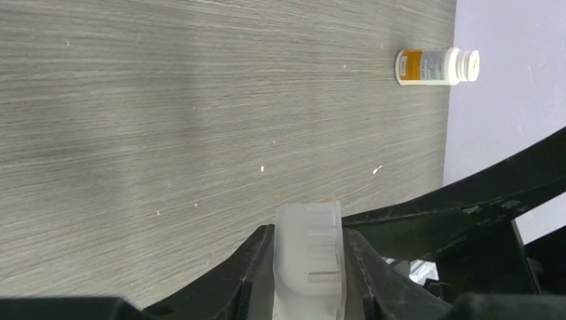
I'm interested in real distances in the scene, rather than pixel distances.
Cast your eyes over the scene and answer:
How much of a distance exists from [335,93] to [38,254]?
13.06 inches

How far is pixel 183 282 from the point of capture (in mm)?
333

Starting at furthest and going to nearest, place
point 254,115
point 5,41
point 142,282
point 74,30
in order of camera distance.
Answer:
point 254,115 > point 142,282 > point 74,30 > point 5,41

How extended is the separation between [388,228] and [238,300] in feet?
0.35

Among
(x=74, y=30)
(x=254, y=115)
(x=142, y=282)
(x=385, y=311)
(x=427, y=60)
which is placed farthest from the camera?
(x=427, y=60)

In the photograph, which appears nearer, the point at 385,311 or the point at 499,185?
the point at 385,311

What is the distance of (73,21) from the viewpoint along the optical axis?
0.835 ft

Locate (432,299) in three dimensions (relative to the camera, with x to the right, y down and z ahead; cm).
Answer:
(3.0, 2.8, 7.7)

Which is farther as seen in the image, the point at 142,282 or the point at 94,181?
the point at 142,282

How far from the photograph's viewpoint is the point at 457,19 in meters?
0.76

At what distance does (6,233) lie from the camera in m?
0.24

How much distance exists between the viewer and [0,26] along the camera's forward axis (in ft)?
0.75

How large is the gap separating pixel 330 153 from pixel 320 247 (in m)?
0.35

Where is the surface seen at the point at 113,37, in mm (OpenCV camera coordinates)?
(-109, -79, 273)

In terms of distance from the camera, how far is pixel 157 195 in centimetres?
30.8

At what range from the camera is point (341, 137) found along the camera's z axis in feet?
1.60

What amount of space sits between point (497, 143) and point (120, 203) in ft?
2.29

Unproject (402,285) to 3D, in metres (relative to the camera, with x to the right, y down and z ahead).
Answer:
(0.026, 0.028, 0.086)

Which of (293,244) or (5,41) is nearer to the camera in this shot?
(293,244)

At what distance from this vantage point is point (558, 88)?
66.9 cm

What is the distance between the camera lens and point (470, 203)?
164mm

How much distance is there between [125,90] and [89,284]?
0.13m

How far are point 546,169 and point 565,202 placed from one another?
667 mm
